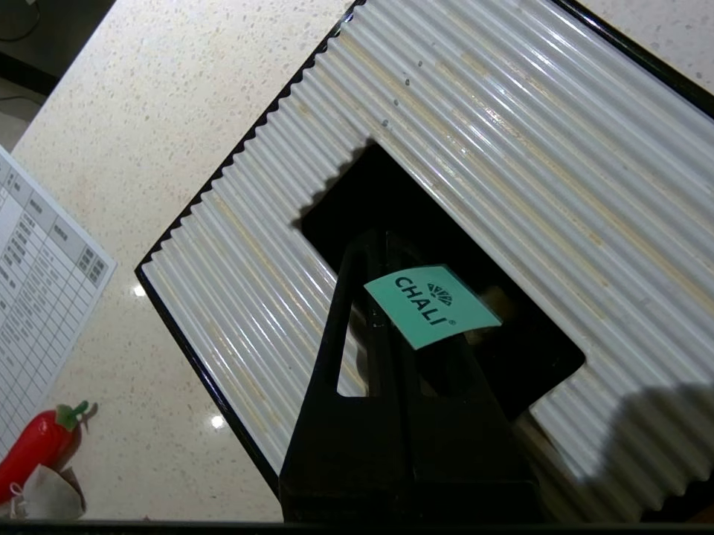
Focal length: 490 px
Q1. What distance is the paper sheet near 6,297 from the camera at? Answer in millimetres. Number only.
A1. 417

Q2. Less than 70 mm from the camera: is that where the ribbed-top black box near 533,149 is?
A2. No

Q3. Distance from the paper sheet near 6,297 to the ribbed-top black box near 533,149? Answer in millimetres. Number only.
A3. 471

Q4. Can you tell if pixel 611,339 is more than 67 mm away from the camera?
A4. Yes

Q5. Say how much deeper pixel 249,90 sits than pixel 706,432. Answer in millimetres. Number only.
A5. 237

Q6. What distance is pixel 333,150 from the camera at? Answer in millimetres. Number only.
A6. 126

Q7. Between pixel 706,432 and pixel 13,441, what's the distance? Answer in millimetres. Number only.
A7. 488

